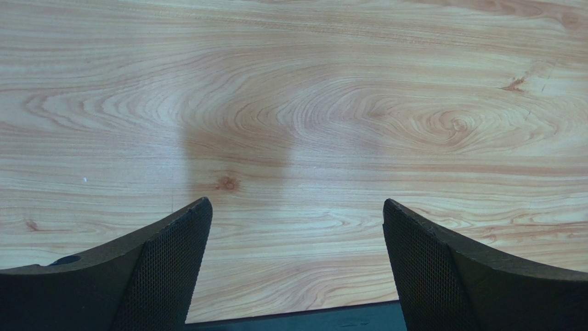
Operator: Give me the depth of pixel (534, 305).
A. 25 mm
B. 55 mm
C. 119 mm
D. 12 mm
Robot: B
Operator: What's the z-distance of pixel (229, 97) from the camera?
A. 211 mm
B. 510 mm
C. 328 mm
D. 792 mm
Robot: A
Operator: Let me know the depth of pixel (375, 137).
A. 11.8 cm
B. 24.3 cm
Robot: B
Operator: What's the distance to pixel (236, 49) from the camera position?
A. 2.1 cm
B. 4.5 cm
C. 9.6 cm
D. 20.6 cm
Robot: D
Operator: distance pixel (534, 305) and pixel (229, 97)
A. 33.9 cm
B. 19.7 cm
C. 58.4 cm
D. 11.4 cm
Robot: B
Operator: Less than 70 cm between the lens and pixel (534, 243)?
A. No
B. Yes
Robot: B
